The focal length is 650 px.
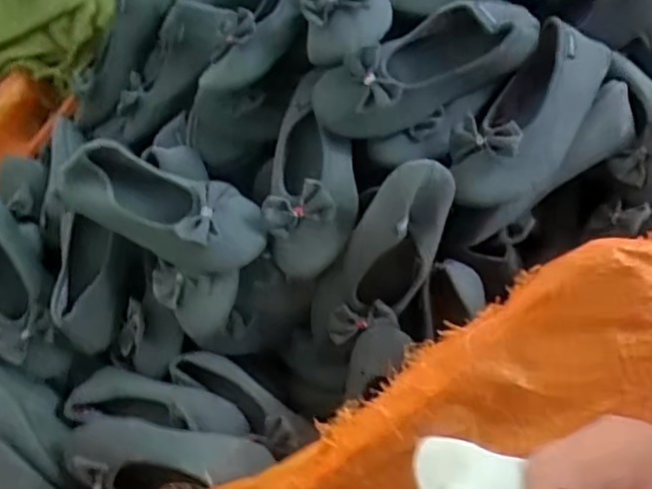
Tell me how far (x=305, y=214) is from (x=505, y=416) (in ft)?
0.92

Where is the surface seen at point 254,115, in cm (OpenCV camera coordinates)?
(-8.7, -15.6, 79.0)

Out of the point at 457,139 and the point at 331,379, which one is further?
the point at 331,379

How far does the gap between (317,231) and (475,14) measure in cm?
29.3

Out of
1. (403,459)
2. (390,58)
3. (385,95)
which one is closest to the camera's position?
(403,459)

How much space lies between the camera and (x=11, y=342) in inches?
30.46

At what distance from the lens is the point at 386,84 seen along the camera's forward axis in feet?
2.24

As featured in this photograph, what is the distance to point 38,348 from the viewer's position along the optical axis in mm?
775

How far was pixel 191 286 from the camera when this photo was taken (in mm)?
716

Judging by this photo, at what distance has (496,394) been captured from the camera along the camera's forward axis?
57.7 cm

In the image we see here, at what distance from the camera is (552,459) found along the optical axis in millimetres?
306

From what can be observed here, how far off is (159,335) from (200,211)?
0.561 feet

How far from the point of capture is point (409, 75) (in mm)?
731

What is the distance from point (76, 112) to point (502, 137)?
0.69 m

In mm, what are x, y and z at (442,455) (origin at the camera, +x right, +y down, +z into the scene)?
(81, 147, 454)

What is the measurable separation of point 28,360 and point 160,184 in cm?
27.2

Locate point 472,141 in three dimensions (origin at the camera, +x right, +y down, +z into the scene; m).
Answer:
(0.152, -0.107, 0.676)

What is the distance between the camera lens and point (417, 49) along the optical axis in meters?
0.73

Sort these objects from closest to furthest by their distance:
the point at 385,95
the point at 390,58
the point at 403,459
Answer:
the point at 403,459, the point at 385,95, the point at 390,58

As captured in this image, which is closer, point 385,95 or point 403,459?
point 403,459

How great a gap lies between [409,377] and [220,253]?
0.25 m

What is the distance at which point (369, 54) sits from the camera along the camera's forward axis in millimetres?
685

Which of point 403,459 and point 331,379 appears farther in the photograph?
point 331,379
